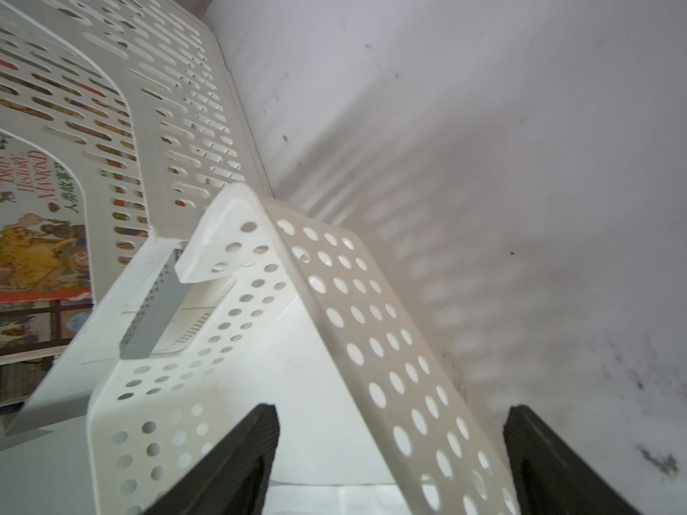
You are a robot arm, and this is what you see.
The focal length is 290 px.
Do you know how far the fingertips are from the white file organizer at <261, 256>? No need to be exact. Don't use digits.
Four inches.
